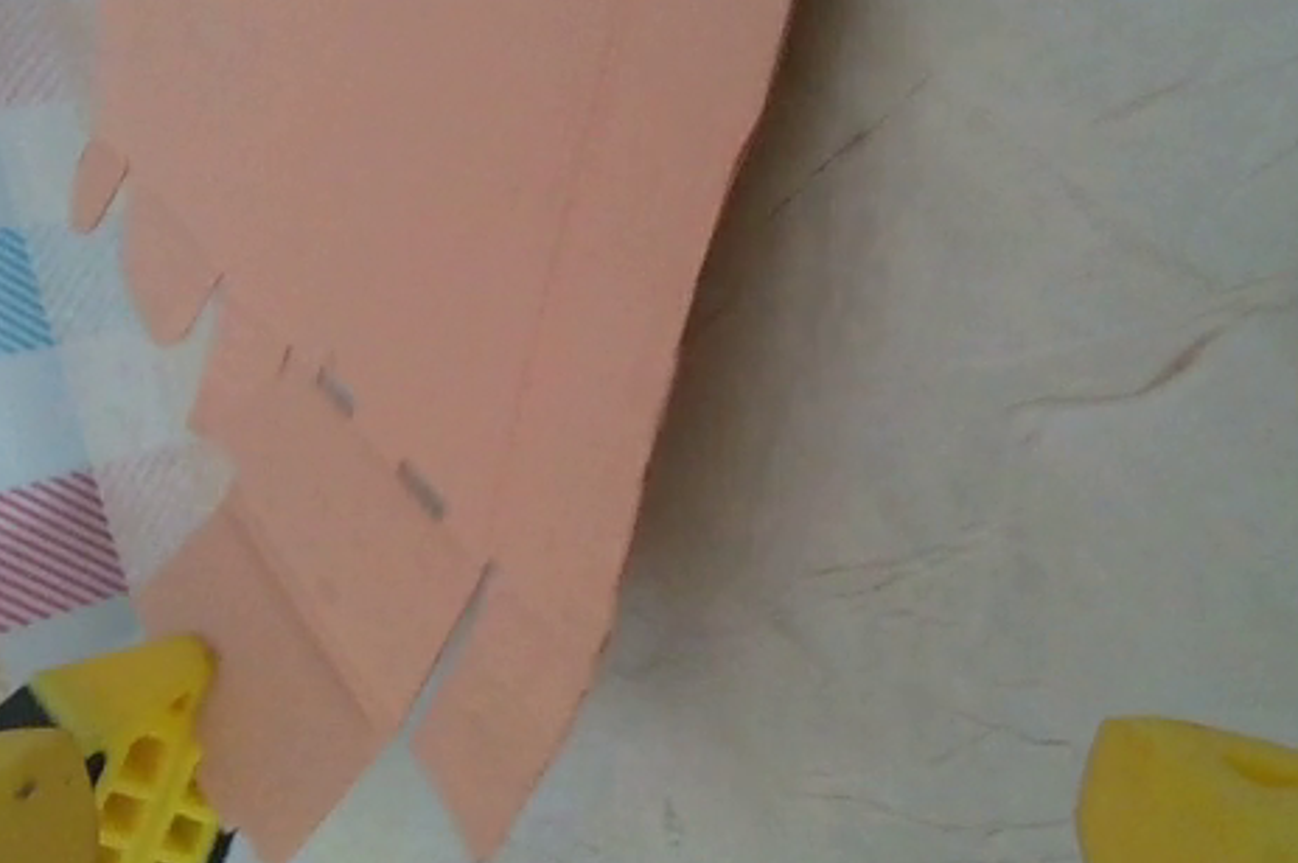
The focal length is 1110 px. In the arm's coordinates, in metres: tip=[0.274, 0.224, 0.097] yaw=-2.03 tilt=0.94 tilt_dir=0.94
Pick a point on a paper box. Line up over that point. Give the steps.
Paper box: at (466, 110)
Spot straight below the gripper: (1120, 505)
Offset right in the picture ≈ -0.132 m
Offset up in the picture ≈ 0.042 m
Picture right, in the arm's axes = (cos(yaw), sin(yaw)) = (cos(-2.03), sin(-2.03)) = (-0.443, -0.896)
Picture up, in the arm's axes = (-sin(yaw), cos(yaw)) = (0.896, -0.443)
Move = offset right * picture right + offset up * picture up = -0.132 * (-0.443, -0.896) + 0.042 * (0.896, -0.443) = (0.096, 0.100) m
Target = tip + move = (0.274, 0.224) + (0.096, 0.100) = (0.370, 0.324) m
Length of the move = sqrt(0.096^2 + 0.100^2) = 0.139 m
Lined up to begin with (within 0.02 m)? 0.139 >= 0.02, so no
